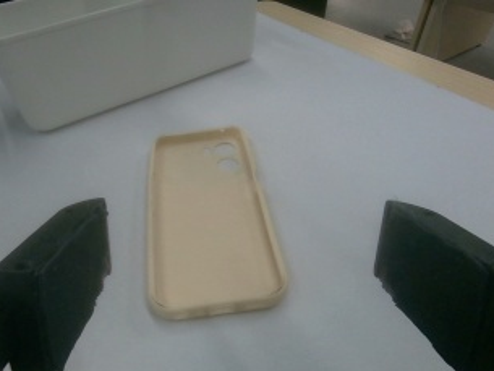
Edge to edge, the beige phone case spans 0.083 metres.
